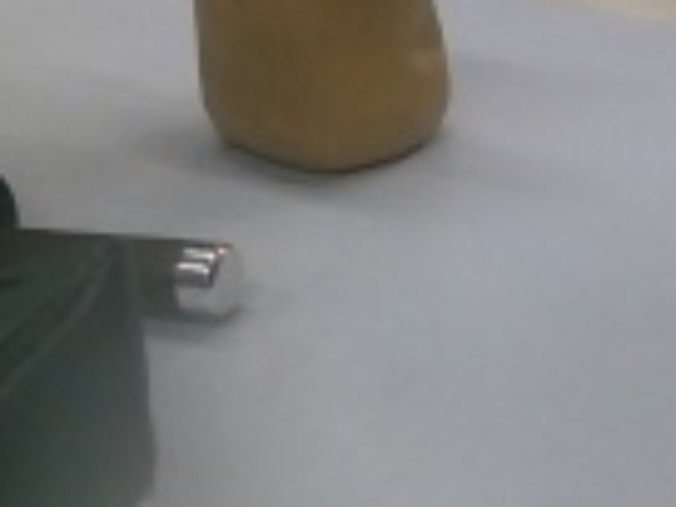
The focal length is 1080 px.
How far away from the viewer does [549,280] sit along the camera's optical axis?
0.949 feet

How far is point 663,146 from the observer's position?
0.354m

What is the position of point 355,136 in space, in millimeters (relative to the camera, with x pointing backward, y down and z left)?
(-349, -37, -7)

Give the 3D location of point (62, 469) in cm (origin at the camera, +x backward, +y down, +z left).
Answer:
(-8.1, 1.5, 1.8)

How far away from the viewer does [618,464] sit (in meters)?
0.223

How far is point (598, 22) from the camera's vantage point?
0.471m

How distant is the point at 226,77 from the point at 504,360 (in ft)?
0.491

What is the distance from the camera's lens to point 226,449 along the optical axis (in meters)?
0.244

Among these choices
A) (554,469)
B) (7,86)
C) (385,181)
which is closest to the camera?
(554,469)

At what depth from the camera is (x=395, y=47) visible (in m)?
0.346

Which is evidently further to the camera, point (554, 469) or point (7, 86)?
point (7, 86)

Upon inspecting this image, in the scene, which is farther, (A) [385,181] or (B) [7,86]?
(B) [7,86]

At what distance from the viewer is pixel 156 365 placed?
0.275 meters

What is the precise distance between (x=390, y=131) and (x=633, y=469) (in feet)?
0.532

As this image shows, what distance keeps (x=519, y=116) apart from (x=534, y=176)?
5.0 cm

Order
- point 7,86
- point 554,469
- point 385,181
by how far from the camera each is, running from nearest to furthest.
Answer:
point 554,469, point 385,181, point 7,86

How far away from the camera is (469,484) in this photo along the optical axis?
22.5 cm

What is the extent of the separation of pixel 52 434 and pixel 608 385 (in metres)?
0.187

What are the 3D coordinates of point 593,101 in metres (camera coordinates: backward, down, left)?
(-0.393, -0.057, -0.096)

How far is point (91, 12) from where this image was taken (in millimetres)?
528

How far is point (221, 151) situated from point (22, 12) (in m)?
0.201

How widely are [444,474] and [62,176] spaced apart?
7.68 inches
